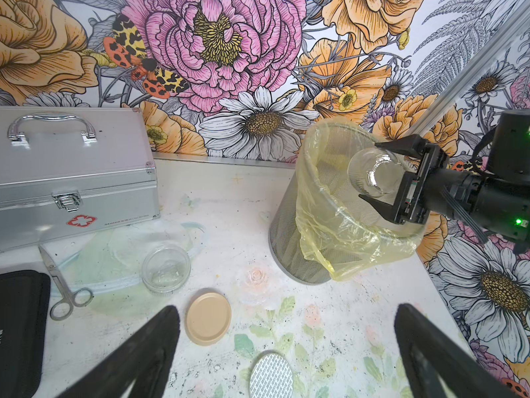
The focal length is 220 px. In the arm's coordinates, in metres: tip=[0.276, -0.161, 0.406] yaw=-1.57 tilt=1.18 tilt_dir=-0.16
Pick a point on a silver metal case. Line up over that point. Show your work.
Silver metal case: pixel (65, 172)
Going straight down, the gripper lands at: (207, 369)
Offset right in the image ≈ -0.264 m
Offset up in the image ≈ 0.209 m
Image right, in the arm's axes = (cos(yaw), sin(yaw)) = (cos(-1.57), sin(-1.57)) = (0.001, -1.000)
Image up, in the arm's axes = (-sin(yaw), cos(yaw)) = (1.000, 0.001)
Move = offset right × image right + offset up × image up = -0.264 × (0.001, -1.000) + 0.209 × (1.000, 0.001) = (0.209, 0.264) m
Target = tip + move = (0.276, -0.161) + (0.209, 0.264) = (0.485, 0.103) m
Length of the move = √(0.209² + 0.264²) = 0.337 m
Lined up already (within 0.02 m)? 0.337 ≥ 0.02, so no
